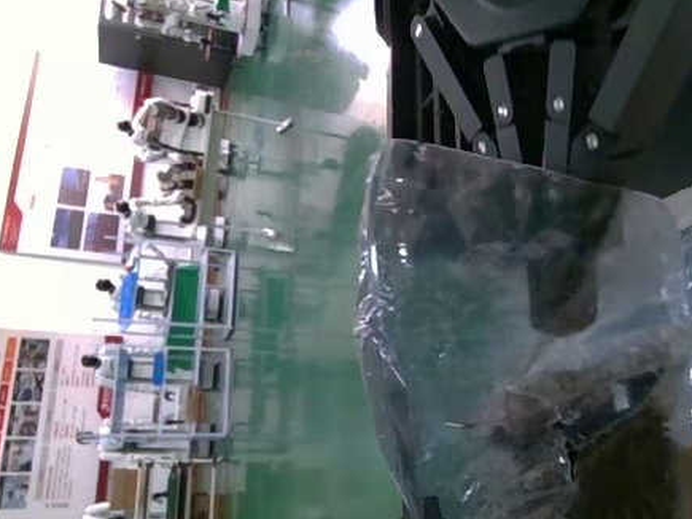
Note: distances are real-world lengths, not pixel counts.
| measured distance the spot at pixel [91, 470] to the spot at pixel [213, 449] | 1.57 meters |
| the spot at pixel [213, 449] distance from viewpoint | 6.39 meters |
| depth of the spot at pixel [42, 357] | 7.07 meters |
